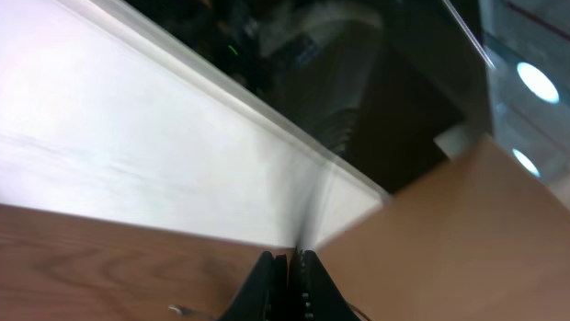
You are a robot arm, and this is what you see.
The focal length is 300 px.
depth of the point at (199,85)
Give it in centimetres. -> 45.3 centimetres
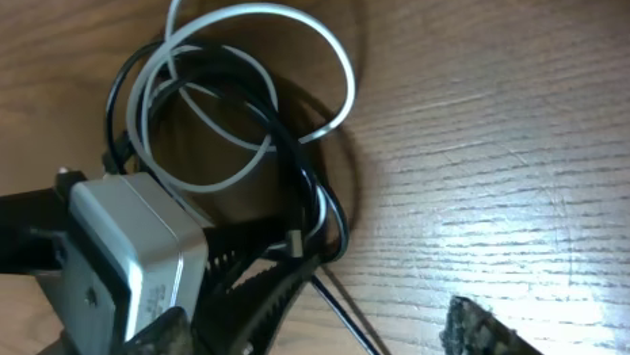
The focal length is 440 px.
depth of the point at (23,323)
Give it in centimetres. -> 49.2 centimetres
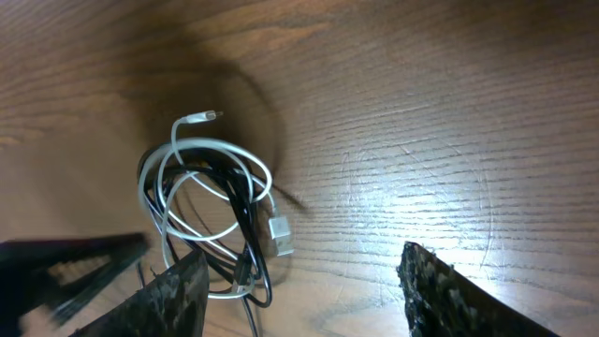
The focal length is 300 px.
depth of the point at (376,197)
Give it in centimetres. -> 19.6 centimetres
